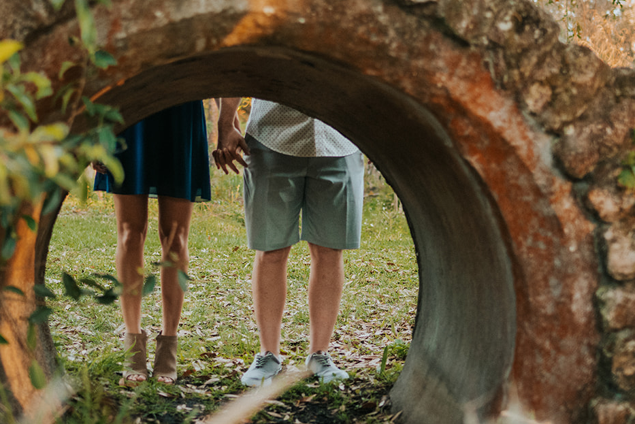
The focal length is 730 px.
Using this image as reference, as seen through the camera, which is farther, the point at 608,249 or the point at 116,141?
the point at 608,249

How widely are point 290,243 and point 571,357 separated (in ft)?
5.50

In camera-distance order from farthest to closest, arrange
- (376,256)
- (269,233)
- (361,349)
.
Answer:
(376,256)
(361,349)
(269,233)

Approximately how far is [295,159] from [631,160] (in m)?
1.74

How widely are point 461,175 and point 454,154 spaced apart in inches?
4.5

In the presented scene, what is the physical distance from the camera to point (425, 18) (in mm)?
2178

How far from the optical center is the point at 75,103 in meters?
2.01

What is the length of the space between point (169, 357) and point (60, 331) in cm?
139

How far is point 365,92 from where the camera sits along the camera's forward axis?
8.64 ft

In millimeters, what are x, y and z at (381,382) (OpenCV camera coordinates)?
(324, 880, 3901)

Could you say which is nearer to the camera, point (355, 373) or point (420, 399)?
point (420, 399)

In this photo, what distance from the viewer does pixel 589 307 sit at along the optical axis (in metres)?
2.33

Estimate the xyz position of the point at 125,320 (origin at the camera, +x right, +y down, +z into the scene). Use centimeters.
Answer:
(-97, 55, 365)

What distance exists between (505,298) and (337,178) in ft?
4.46

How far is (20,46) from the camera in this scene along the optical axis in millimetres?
1398

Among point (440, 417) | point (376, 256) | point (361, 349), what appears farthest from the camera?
point (376, 256)

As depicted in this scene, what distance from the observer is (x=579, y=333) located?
7.65ft

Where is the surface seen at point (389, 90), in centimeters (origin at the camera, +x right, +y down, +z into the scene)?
(23, -39, 238)

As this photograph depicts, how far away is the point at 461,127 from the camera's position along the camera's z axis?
7.43ft

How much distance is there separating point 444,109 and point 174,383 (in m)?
2.23

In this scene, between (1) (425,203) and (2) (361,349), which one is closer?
(1) (425,203)

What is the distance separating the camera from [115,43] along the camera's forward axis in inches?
78.7

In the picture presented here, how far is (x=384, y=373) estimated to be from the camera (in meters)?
3.98
